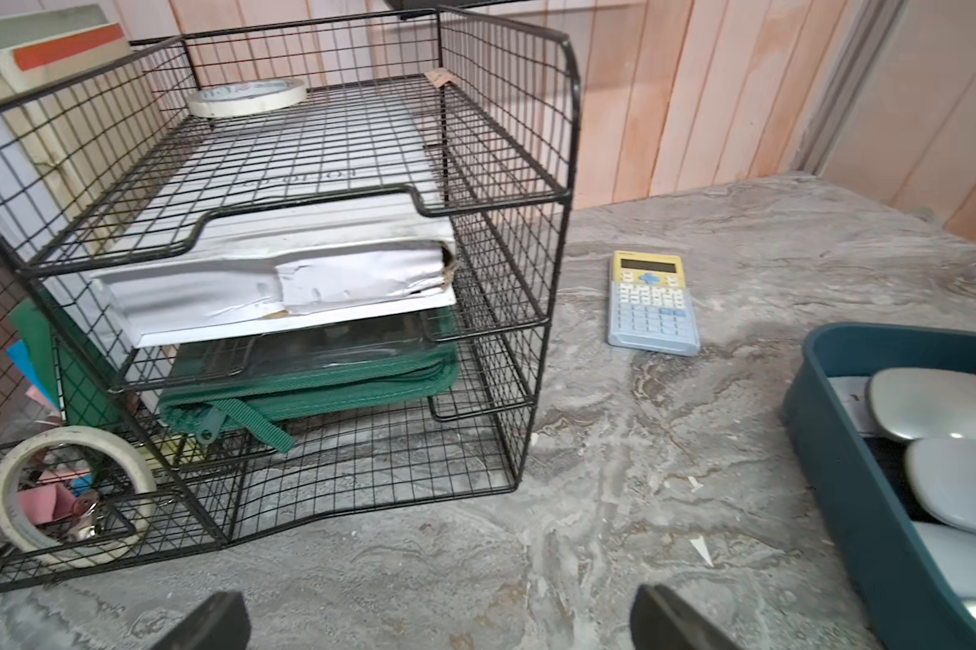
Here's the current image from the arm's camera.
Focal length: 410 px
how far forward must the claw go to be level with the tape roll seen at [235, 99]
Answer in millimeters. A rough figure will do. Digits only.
277
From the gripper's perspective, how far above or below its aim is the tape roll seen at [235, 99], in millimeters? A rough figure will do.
115 up
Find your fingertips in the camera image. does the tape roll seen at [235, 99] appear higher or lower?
higher
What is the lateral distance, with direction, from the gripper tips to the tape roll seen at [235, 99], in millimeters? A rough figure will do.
144 left
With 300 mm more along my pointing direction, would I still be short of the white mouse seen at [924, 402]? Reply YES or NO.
NO
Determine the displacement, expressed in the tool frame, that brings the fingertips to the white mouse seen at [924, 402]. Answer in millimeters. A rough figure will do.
327 right / 56 down / 175 forward
